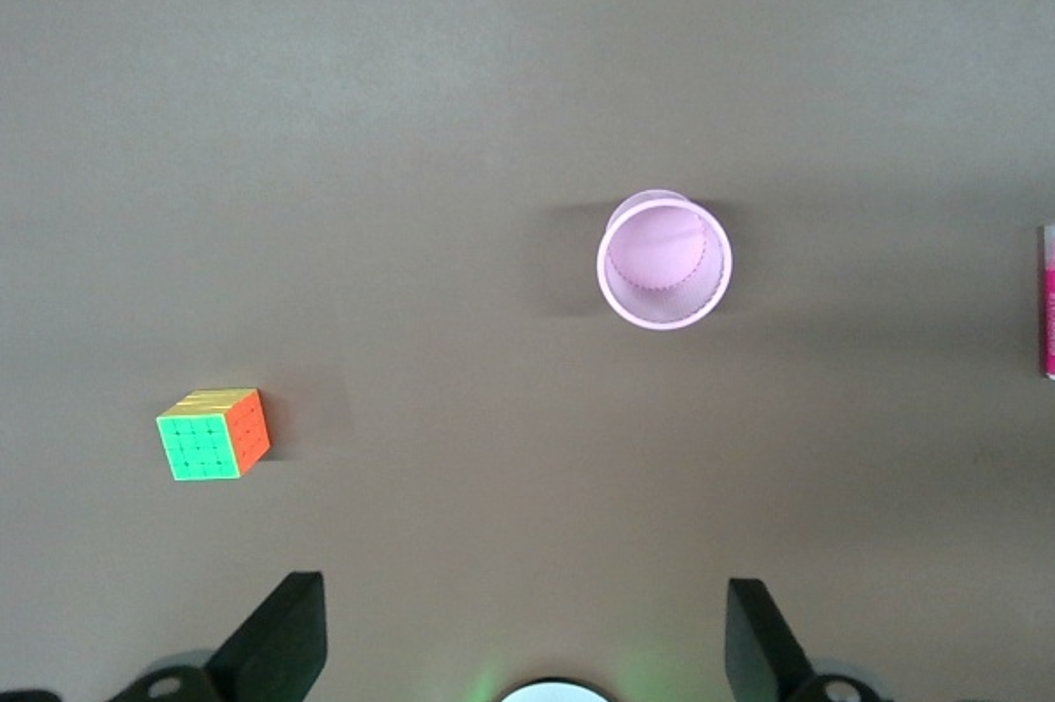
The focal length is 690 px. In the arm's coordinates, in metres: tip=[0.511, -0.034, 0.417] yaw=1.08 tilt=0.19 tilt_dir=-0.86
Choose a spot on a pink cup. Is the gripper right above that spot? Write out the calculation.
Pink cup: at (663, 250)
Spot straight below the gripper: (591, 303)
Gap right in the image: about 0.058 m
Gap up in the image: about 0.045 m
Image right, in the arm's axes = (cos(yaw), sin(yaw)) = (cos(1.08), sin(1.08)) = (0.471, 0.882)
Image up, in the arm's axes = (-sin(yaw), cos(yaw)) = (-0.882, 0.471)
Move = gap right * image right + gap up * image up = 0.058 * (0.471, 0.882) + 0.045 * (-0.882, 0.471) = (-0.012, 0.072) m
New position = tip + move = (0.511, -0.034) + (-0.012, 0.072) = (0.499, 0.038) m
Distance to move = sqrt((-0.012)^2 + 0.072^2) = 0.073 m
Lined up (within 0.02 m)? 0.073 >= 0.02, so no
